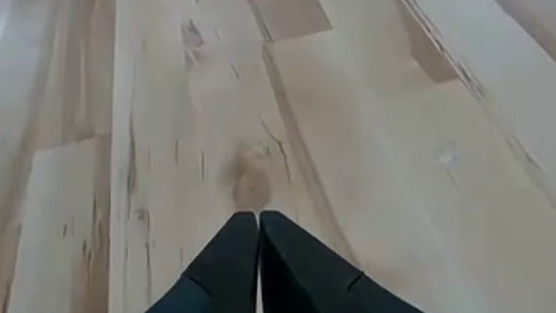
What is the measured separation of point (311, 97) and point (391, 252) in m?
0.09

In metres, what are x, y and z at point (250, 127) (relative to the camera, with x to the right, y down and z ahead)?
(-0.014, -0.015, 0.248)

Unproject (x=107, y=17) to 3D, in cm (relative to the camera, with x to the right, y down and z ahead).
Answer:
(-11.9, -9.7, 33.4)

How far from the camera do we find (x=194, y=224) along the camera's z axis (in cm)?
21.3

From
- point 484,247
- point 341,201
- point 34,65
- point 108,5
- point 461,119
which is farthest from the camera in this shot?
point 108,5

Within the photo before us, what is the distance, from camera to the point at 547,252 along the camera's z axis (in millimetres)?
190

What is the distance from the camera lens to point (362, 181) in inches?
8.63

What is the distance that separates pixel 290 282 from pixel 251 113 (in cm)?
18.1

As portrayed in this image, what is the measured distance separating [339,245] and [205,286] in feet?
0.45

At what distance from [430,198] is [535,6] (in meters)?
0.14

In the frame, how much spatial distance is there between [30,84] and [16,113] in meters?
0.03

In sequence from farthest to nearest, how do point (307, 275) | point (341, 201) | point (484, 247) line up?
point (341, 201)
point (484, 247)
point (307, 275)

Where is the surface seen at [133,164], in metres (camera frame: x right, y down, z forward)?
(-0.072, 0.004, 0.240)

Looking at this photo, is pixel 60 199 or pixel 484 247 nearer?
pixel 484 247

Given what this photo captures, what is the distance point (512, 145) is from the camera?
22.2 cm

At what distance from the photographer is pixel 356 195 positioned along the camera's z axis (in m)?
0.21

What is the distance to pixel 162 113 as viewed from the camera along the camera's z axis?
0.858ft

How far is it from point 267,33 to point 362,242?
0.492ft

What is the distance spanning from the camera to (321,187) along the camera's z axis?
0.22 m

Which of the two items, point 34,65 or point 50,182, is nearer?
point 50,182

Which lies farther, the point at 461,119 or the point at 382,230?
the point at 461,119

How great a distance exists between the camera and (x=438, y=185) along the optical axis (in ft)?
0.70

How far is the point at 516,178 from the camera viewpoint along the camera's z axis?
21.1 cm
